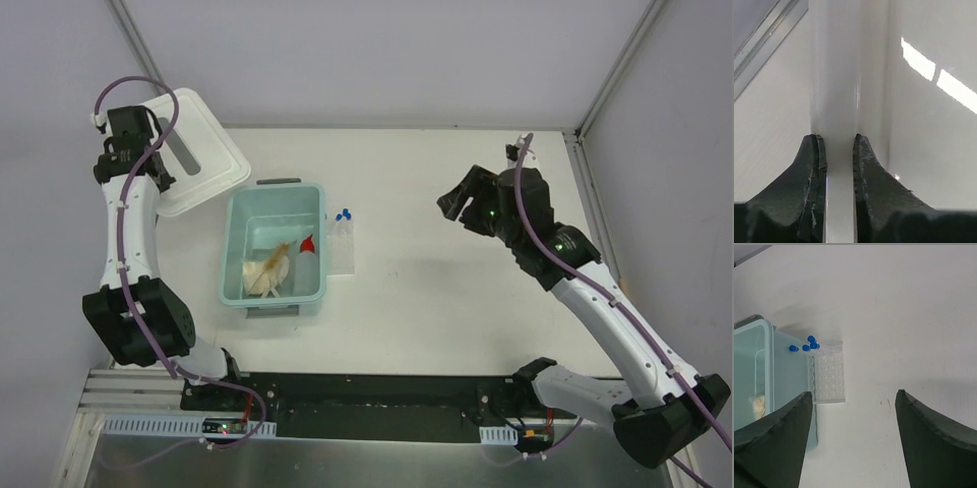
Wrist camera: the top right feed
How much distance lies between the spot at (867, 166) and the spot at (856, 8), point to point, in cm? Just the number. 5.9
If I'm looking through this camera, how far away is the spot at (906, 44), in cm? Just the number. 15.9
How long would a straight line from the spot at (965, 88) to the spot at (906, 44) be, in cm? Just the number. 3.8
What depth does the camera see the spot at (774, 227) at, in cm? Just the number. 3.7
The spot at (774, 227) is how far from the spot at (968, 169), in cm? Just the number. 16.0
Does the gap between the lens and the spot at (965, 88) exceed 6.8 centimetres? yes
